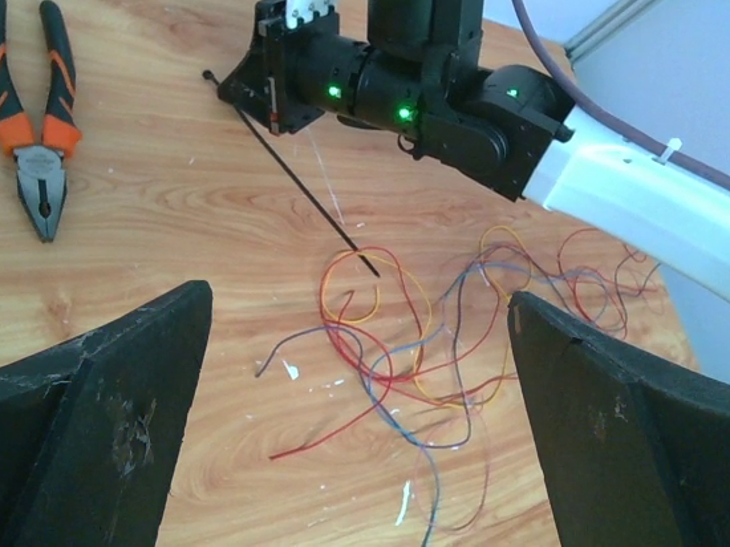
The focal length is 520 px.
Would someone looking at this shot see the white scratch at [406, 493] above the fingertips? No
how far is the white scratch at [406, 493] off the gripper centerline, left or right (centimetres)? 3.8 centimetres right
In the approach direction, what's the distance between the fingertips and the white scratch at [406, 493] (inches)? Roughly 1.0 inches
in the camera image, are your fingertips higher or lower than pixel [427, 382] Higher
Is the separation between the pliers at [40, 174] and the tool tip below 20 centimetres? No
